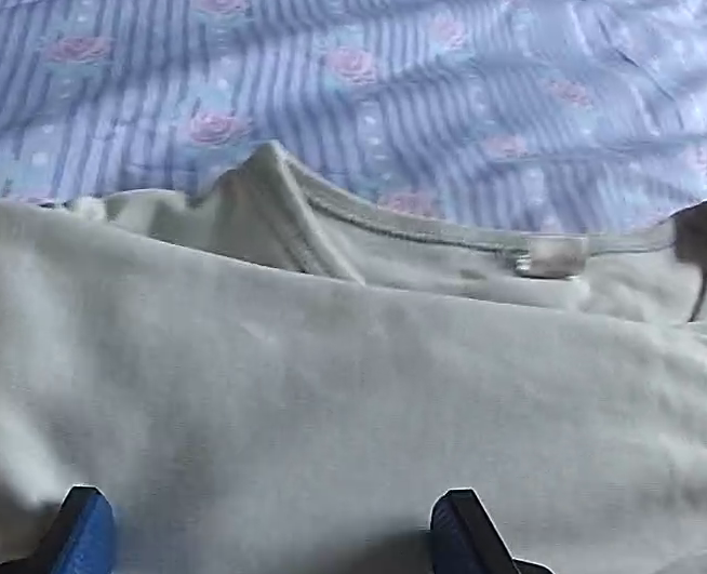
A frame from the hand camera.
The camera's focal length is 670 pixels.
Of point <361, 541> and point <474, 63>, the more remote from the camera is point <474, 63>.
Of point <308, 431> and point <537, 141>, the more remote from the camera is point <537, 141>.
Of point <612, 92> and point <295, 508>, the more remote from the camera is point <612, 92>.
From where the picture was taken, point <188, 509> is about 110 mm away.
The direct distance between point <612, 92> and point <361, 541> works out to 262 mm.
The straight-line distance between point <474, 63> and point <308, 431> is 201 mm.
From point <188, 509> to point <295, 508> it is 20 mm.
